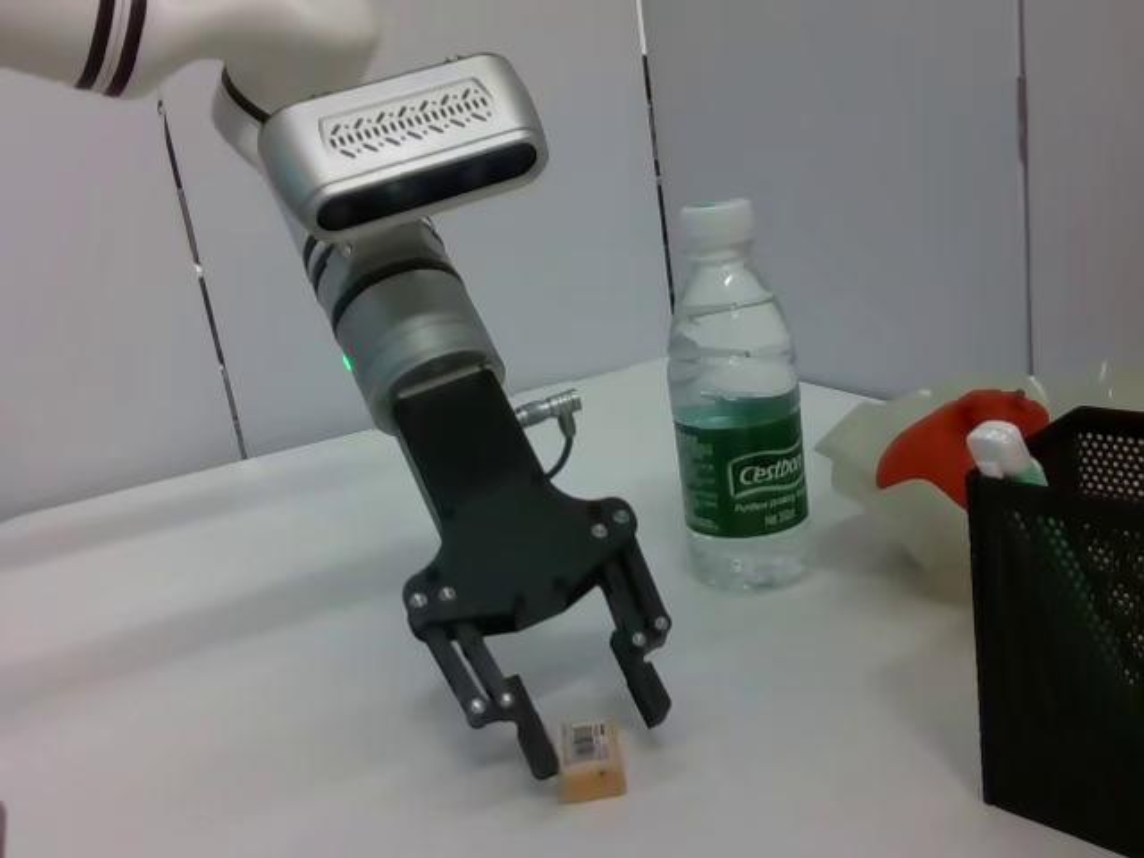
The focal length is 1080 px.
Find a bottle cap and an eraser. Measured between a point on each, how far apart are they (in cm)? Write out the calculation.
Bottle cap: at (721, 224), depth ≈ 47.0 cm
Eraser: at (594, 776), depth ≈ 36.8 cm
Offset in the image plane ≈ 21.4 cm
Depth offset = 47.0 - 36.8 = 10.2 cm
Total distance = √(offset in the image plane² + depth offset²) = √(21.4² + 10.2²) = 23.7 cm
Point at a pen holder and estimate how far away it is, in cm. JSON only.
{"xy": [1059, 549], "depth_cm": 29.6}
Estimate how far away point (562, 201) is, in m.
0.957
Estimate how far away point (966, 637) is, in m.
0.445
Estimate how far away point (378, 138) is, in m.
0.342
